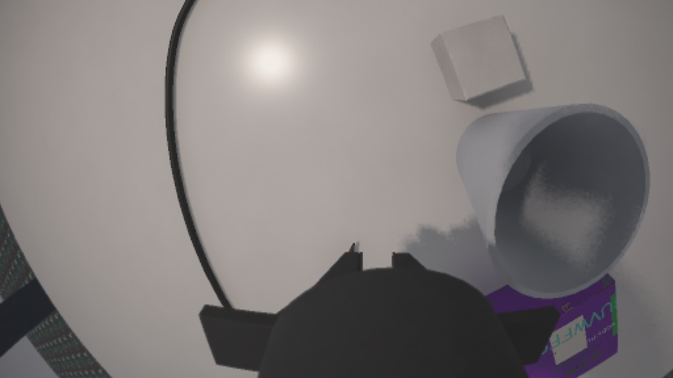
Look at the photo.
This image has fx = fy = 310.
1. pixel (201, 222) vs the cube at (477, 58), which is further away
pixel (201, 222)
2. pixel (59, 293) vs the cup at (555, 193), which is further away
pixel (59, 293)
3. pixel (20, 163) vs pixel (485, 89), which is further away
pixel (20, 163)
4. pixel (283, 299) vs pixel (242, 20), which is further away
pixel (283, 299)
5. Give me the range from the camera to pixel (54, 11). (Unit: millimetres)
approx. 193 mm
